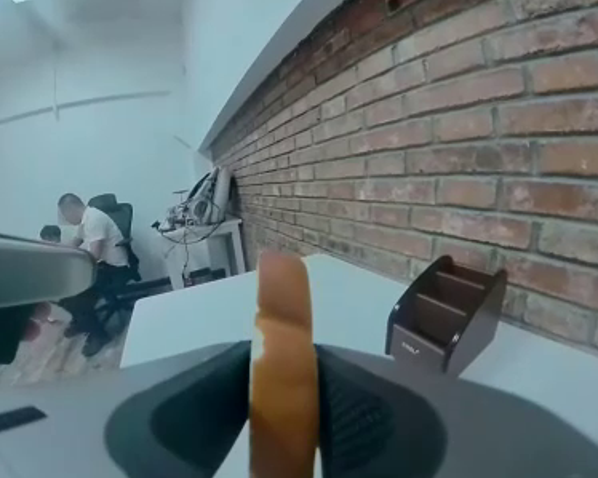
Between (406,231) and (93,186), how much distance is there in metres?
2.560

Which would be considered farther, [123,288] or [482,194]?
[123,288]

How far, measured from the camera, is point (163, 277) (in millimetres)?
2250

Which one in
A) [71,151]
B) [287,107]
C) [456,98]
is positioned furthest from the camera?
[71,151]

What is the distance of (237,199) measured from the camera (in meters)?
1.693

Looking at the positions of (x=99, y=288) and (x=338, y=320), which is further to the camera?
(x=99, y=288)

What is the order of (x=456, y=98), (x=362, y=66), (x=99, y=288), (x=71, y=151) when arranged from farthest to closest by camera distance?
(x=71, y=151)
(x=99, y=288)
(x=362, y=66)
(x=456, y=98)

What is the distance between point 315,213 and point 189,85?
201.8 centimetres

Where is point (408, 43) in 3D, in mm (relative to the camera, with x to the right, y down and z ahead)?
(221, -385, 377)

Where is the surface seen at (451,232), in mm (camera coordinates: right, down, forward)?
(289, -10, 416)

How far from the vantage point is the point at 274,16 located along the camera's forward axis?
1.658 ft

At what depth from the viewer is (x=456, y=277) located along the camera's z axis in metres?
0.313

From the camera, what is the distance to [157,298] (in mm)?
579

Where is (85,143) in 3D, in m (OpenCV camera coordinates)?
(-1.992, -0.886, 1.703)

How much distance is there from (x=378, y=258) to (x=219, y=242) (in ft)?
6.610

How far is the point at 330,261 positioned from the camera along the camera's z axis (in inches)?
29.64

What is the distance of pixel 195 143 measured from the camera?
2067 mm

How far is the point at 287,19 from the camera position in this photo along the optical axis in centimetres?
47.3

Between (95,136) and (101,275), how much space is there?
132.7cm

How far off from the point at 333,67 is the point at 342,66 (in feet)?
0.136

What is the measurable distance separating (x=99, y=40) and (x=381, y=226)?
3055 millimetres

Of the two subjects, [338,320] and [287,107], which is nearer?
[338,320]

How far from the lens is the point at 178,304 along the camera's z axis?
0.539 m
